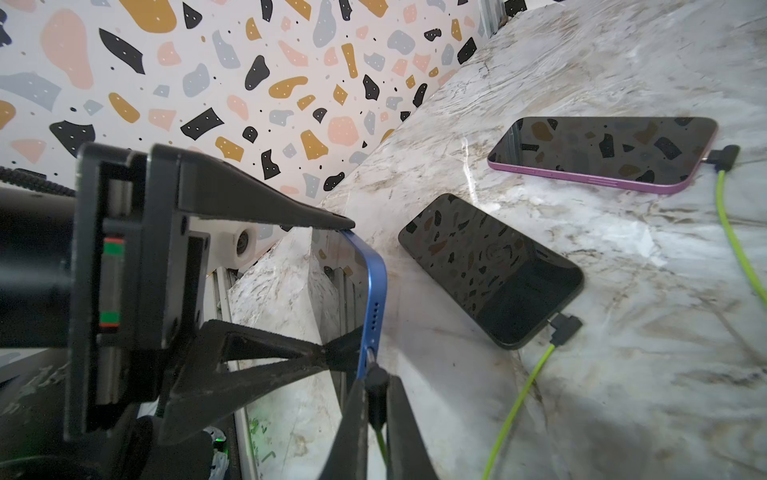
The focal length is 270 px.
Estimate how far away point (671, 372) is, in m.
0.130
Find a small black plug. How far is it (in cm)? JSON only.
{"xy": [376, 398], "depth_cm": 8.4}
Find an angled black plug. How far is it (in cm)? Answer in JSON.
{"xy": [565, 327], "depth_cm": 15.8}
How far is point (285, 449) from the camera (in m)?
0.201
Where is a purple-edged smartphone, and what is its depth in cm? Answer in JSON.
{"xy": [602, 150], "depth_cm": 21.8}
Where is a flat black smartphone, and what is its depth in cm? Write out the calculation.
Location: (490, 266)
Opposite edges: (452, 298), (519, 232)
Span in the image = sqrt((519 - 452)^2 + (298 - 232)^2) = 94 px
Real span ≈ 7.0 cm
Depth = focal length * real span / span in the image = 270 * 7.0 / 94 = 20.1 cm
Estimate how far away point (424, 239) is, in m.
0.253
